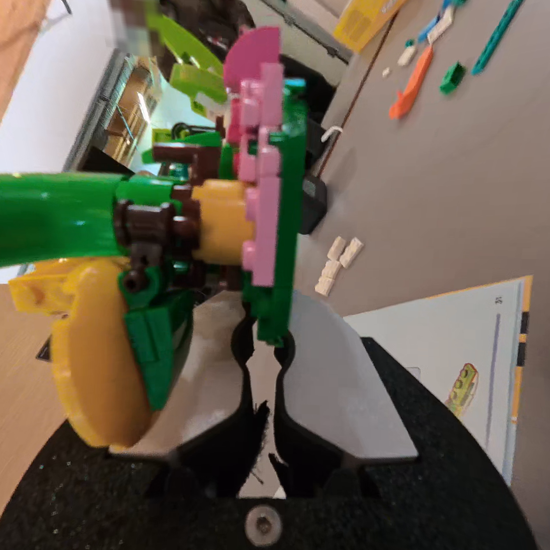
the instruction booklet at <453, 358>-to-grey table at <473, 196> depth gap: 0.04 m
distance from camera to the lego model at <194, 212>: 0.06 m
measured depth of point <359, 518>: 0.05 m
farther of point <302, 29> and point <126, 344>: point <302, 29>
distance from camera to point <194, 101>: 0.12 m
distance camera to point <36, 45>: 3.30 m
